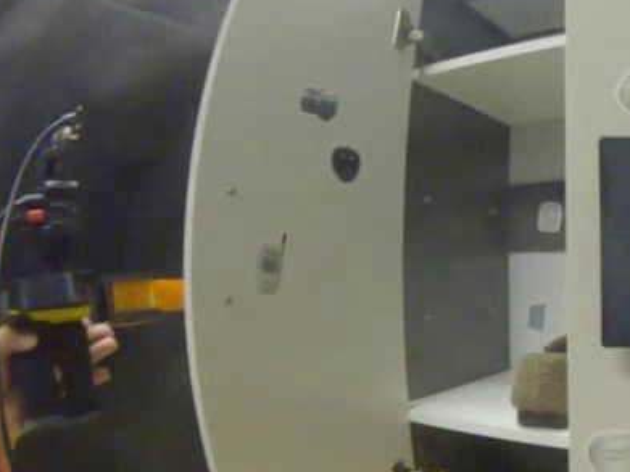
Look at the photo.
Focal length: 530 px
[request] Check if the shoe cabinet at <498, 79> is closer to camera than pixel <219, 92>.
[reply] no
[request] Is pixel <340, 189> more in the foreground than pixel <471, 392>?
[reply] yes
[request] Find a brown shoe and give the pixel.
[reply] <543, 382>
